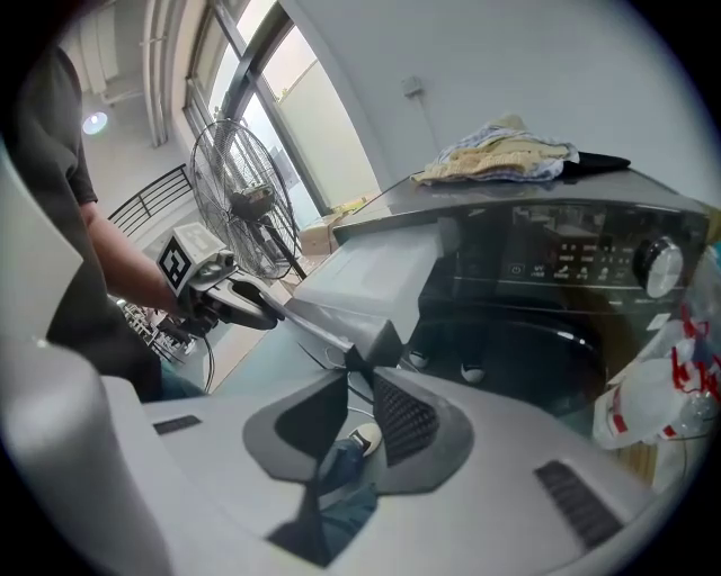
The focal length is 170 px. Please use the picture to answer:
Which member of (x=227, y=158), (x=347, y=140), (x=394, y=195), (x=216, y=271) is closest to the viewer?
(x=216, y=271)

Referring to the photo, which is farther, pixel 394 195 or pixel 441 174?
pixel 394 195

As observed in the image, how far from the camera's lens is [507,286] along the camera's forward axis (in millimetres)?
170

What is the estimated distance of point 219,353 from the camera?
1851 millimetres

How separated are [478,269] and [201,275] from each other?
0.364 meters

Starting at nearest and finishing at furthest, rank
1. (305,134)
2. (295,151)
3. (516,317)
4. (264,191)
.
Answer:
(516,317), (264,191), (305,134), (295,151)

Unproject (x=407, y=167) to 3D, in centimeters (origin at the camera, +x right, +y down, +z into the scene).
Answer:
(25.3, -62.4, 77.7)

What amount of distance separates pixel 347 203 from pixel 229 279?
1.565 m

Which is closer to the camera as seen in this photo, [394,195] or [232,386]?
[394,195]

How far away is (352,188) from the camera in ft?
4.676

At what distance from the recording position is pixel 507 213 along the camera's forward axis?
0.433 ft

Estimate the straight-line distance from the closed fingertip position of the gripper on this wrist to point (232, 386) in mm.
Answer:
2013

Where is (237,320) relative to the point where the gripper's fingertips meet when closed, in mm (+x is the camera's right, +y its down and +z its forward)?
(-165, -3, 100)

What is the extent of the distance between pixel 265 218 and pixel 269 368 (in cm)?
126.6

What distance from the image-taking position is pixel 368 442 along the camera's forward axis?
60.9 centimetres

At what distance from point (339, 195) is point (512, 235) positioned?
168.3 cm

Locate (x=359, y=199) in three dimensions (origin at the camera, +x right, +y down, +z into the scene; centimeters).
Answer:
(0.5, -78.0, 146.1)

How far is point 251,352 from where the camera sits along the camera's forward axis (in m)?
1.621

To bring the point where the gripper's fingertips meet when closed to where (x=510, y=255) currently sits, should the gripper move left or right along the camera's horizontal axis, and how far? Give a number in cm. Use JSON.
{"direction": "right", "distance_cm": 17.5}

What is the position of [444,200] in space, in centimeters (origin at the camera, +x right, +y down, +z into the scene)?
(10.6, -10.5, 18.7)

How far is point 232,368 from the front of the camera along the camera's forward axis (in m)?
1.530

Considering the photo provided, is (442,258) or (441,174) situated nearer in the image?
(442,258)

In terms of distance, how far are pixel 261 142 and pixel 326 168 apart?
1.066 metres

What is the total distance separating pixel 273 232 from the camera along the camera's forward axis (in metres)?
0.790

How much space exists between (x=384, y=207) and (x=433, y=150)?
698 millimetres

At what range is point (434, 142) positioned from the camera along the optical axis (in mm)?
621

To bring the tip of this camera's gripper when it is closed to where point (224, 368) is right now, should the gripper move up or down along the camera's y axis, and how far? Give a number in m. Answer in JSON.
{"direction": "down", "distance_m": 0.939}
